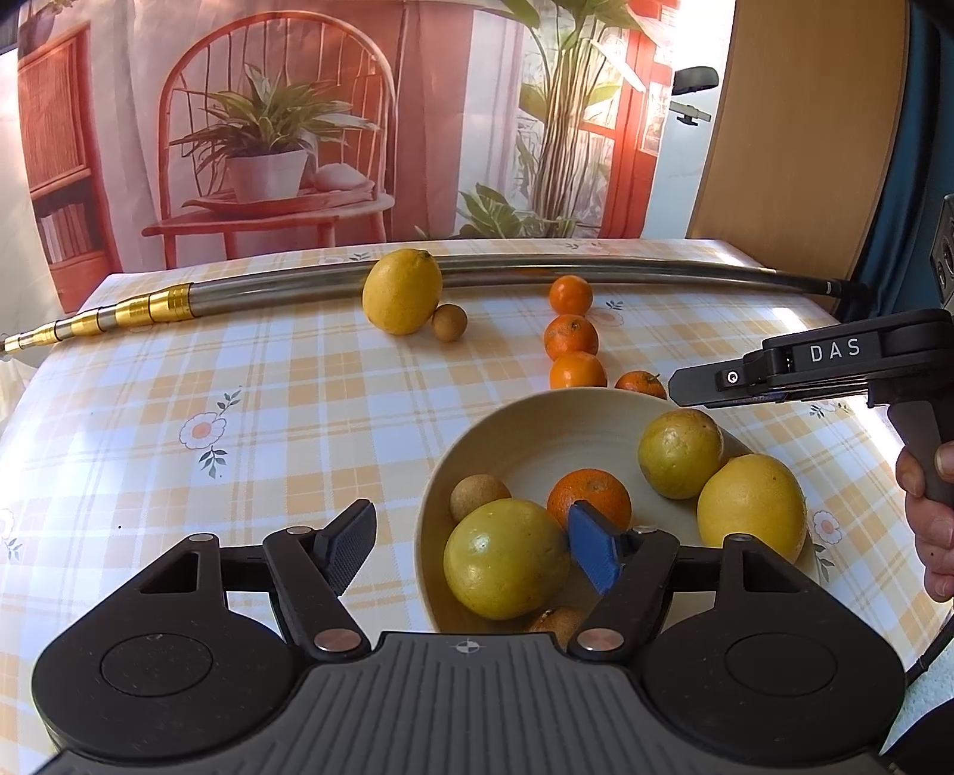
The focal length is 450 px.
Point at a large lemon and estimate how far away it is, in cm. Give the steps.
Position in the image: (402, 286)
Edges: (393, 334), (410, 249)
Span in the image = sqrt((410 - 393)**2 + (334 - 249)**2) = 87 px
Actual span ~ 6.0 cm
Distance from the camera = focal length * actual span / span in the image = 450 * 6.0 / 87 = 31.0 cm
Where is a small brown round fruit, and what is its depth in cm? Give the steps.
Position in the image: (448, 321)
Edges: (449, 304), (449, 341)
Span in the image = 341 - 304 = 37 px
Actual span ~ 2.7 cm
Distance from the camera = focal length * actual span / span in the image = 450 * 2.7 / 37 = 32.8 cm
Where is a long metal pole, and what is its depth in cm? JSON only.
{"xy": [326, 281], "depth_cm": 34.2}
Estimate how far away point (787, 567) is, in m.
0.072
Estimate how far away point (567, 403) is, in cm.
24.3
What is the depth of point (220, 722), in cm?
3.8
